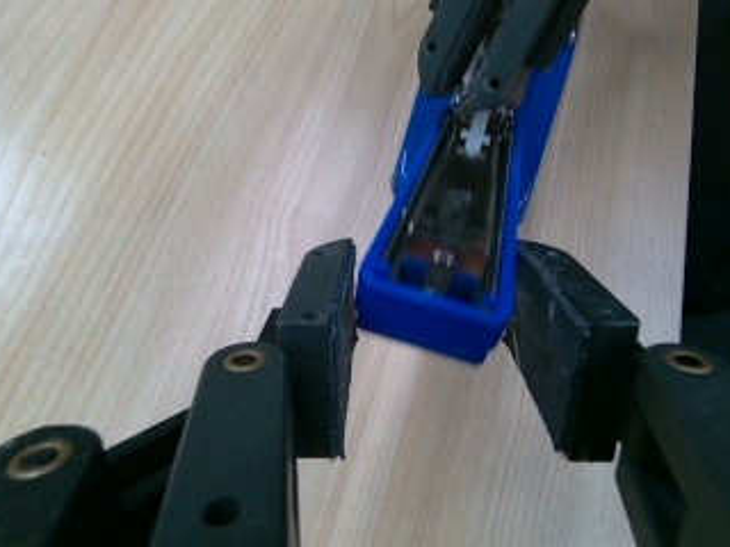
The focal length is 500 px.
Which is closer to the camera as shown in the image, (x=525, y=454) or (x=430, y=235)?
(x=430, y=235)

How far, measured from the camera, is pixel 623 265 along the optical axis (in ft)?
0.558

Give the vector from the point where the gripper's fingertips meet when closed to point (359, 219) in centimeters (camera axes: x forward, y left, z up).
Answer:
(6.9, 1.6, 2.1)

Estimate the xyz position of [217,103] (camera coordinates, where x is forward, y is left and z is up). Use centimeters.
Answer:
(20.2, 5.9, 6.9)

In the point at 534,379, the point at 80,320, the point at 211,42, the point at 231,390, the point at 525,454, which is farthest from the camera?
the point at 211,42

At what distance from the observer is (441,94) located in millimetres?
123

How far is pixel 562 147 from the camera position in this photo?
0.190 m

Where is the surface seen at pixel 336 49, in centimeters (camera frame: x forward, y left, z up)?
(21.3, 1.2, 9.6)

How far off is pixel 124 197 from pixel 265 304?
7.0 cm

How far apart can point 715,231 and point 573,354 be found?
0.268 meters

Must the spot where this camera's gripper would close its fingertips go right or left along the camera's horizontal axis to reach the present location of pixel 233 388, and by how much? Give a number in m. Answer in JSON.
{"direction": "left", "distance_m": 0.032}

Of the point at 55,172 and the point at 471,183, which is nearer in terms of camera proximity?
the point at 471,183

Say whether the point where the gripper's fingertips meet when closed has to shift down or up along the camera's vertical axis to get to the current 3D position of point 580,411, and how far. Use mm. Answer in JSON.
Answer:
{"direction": "down", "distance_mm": 19}

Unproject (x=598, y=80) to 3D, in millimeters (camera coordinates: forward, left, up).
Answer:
(202, -98, 81)

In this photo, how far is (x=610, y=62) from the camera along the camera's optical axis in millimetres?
206

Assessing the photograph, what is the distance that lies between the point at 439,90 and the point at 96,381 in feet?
0.446

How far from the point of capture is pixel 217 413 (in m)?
0.062

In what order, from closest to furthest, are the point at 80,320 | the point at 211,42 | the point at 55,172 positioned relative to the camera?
the point at 80,320, the point at 55,172, the point at 211,42

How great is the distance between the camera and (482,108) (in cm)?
11.5

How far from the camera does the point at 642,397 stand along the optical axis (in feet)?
0.218

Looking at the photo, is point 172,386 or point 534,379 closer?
point 534,379

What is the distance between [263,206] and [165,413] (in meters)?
0.078

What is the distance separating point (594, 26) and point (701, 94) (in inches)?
4.10

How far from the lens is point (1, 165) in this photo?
0.193 m

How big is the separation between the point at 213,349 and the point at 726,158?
286 millimetres

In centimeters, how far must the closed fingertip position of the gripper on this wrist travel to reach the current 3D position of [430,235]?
1.7

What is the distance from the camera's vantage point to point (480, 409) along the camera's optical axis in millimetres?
152
